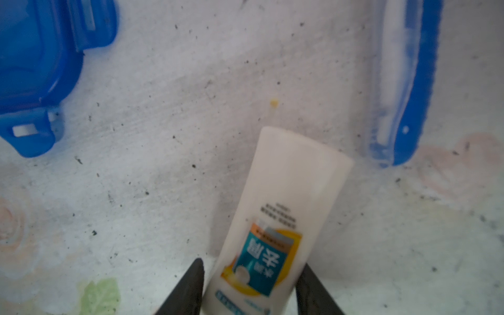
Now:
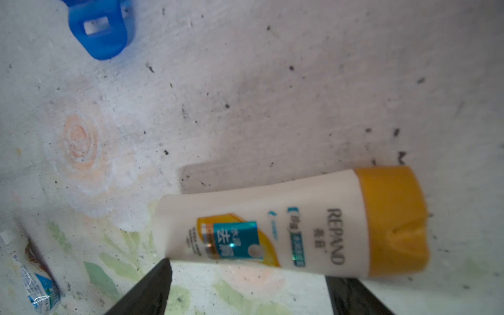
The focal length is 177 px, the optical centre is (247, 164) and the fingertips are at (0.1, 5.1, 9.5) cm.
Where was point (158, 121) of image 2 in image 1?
[86, 205]
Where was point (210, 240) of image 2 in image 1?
out of view
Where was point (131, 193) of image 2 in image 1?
[60, 273]
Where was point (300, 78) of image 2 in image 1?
[201, 173]
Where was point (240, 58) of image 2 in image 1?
[154, 156]
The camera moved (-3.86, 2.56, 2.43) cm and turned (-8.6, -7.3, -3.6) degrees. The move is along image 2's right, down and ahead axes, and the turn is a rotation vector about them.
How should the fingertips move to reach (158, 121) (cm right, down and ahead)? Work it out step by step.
Match in image 1: (86, 205)
Lens distortion: small, but non-square pixels can throw off triangulation
Estimated depth ≈ 11.3 cm
Right of the camera ≈ -5.7 cm
Down from the camera ≈ -2.5 cm
From the fingertips = (right, down, depth) − fingertips = (-5.7, -2.5, 11.3) − (0.1, 5.1, 9.5) = (-5.8, -7.6, 1.8) cm
Between the fingers? no
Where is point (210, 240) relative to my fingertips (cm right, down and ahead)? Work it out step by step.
Match in image 1: out of view, so can't triangulate
Estimated depth ≈ 8.7 cm
Right of the camera ≈ -1.8 cm
Down from the camera ≈ 3.5 cm
From the fingertips = (right, down, depth) − fingertips = (-1.8, 3.5, 8.7) − (0.1, 5.1, 9.5) = (-1.9, -1.6, -0.8) cm
Between the fingers? no
